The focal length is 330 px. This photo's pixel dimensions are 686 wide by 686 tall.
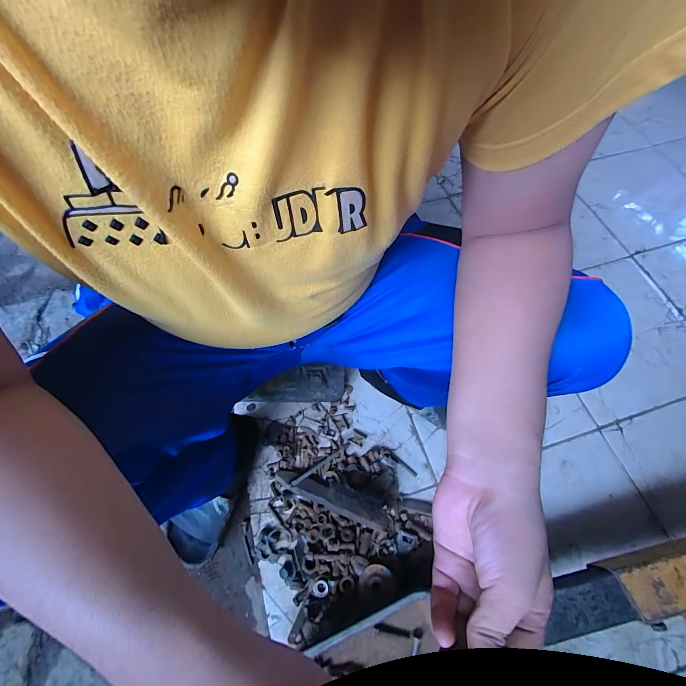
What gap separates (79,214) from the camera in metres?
0.186

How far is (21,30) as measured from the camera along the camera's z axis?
122 mm

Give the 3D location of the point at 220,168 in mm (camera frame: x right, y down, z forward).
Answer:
(-68, -97, 186)

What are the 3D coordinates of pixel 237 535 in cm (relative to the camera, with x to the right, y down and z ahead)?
(-21.6, 39.1, 67.8)

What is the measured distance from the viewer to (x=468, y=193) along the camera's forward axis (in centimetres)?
30.5

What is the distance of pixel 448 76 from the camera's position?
0.507ft

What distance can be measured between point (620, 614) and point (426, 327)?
51.9cm

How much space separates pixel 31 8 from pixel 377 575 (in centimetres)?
75.8

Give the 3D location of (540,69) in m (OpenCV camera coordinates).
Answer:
(0.098, -0.136, 0.166)

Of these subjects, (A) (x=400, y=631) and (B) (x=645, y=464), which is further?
(B) (x=645, y=464)

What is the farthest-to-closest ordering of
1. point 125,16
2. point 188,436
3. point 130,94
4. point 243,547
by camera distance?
point 243,547 > point 188,436 > point 130,94 > point 125,16

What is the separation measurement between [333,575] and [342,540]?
0.062m

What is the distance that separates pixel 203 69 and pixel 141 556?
261 millimetres

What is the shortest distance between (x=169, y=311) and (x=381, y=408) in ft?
1.918

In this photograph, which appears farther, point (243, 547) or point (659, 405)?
point (659, 405)

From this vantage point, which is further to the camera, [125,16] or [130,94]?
[130,94]

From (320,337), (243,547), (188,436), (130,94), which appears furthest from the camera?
(243,547)

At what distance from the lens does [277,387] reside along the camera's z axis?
707mm

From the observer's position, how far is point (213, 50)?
133 mm

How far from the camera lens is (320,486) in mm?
684

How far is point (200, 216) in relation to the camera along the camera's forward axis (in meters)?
0.210

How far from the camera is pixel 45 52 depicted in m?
0.127

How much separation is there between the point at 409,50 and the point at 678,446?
99.1cm
